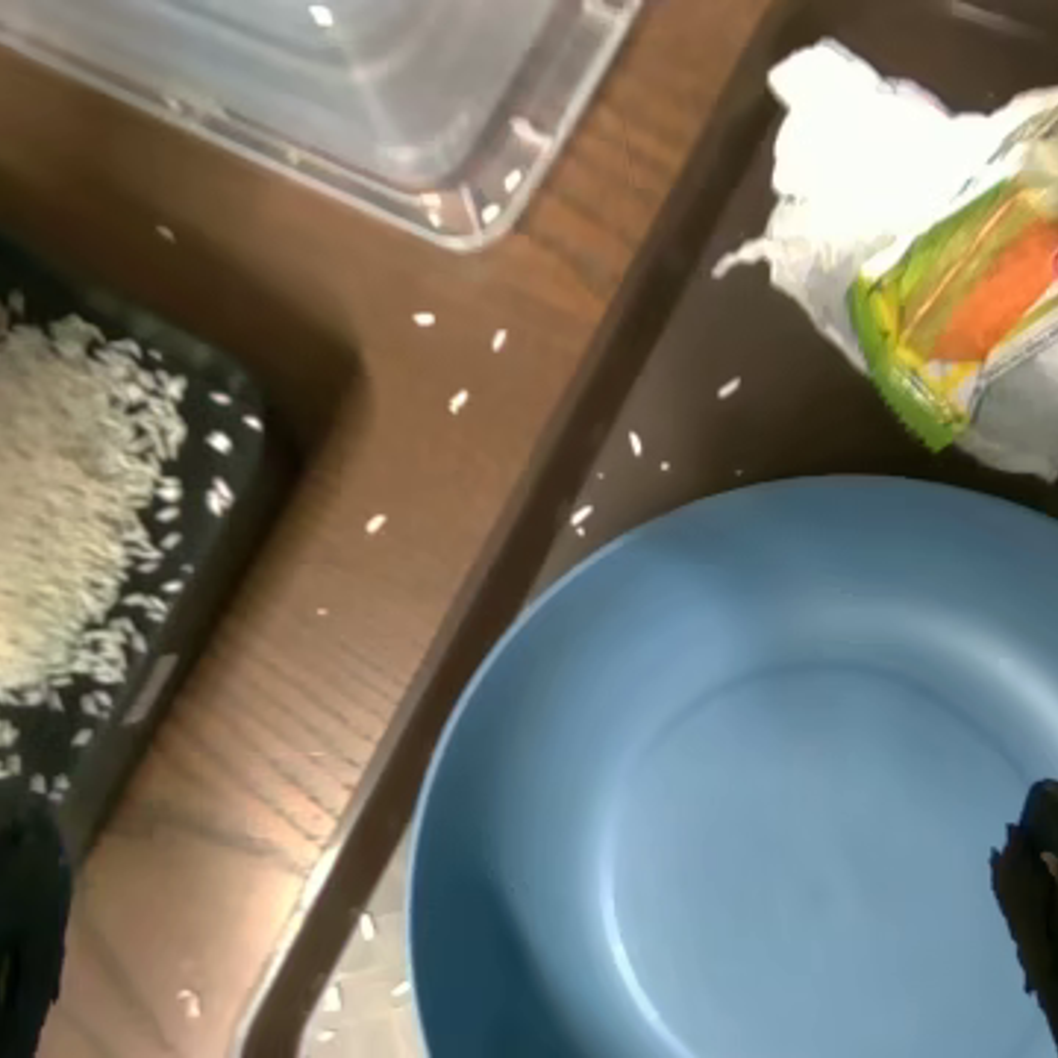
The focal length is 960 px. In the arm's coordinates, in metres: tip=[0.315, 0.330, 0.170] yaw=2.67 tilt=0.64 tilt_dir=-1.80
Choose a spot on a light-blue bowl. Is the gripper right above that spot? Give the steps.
Light-blue bowl: at (774, 706)
Going straight down, the gripper lands at: (635, 766)
Error right in the picture ~ 0.038 m
Error up in the picture ~ 0.016 m
Picture right, in the arm's axes = (cos(yaw), sin(yaw)) = (cos(2.67), sin(2.67)) = (-0.891, 0.454)
Picture up, in the arm's axes = (-sin(yaw), cos(yaw)) = (-0.454, -0.891)
Move = error right * picture right + error up * picture up = 0.038 * (-0.891, 0.454) + 0.016 * (-0.454, -0.891) = (-0.041, 0.003) m
Goal = tip + move = (0.315, 0.330) + (-0.041, 0.003) = (0.274, 0.333) m
Distance to move = sqrt((-0.041)**2 + 0.003**2) = 0.041 m
Lined up (within 0.02 m)? 0.041 >= 0.02, so no
